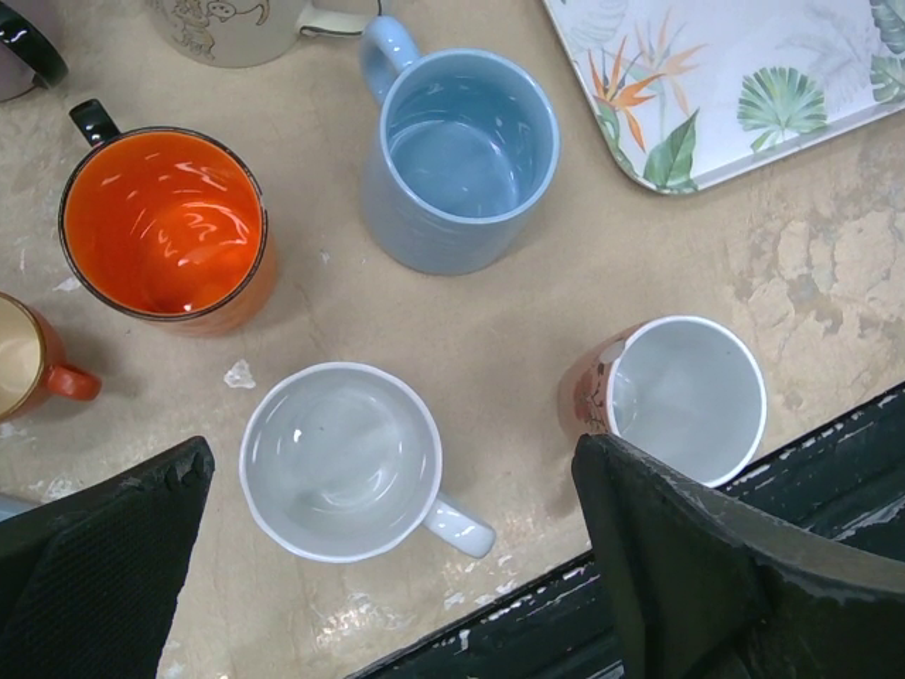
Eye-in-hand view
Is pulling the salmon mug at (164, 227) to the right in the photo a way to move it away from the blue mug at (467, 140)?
no
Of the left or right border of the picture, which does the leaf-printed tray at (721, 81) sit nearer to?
right
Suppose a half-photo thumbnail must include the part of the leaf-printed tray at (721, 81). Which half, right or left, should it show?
right
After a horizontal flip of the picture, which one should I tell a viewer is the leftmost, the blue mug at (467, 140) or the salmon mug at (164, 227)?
the blue mug
